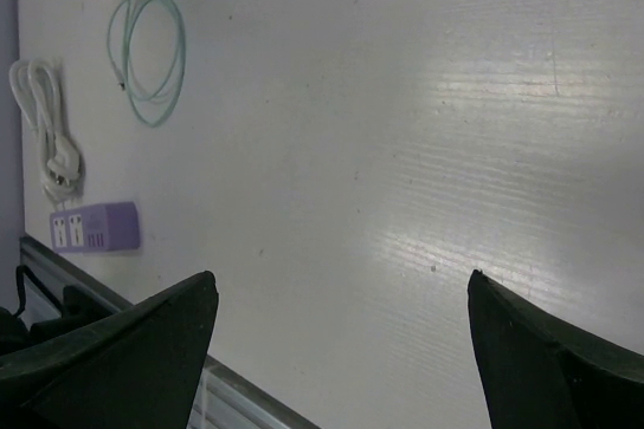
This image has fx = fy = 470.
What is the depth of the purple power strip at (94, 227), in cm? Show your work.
Physical size ~ 4.7 cm
Edge pixels: (93, 205), (96, 251)
Size in pixels = sqrt((96 - 93)**2 + (251 - 205)**2) = 46 px
Distance from the camera = focal length * physical size / size in pixels = 470 * 4.7 / 46 = 48.0 cm
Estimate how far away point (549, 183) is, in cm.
21.4
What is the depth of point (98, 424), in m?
0.082
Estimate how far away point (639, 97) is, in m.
0.188
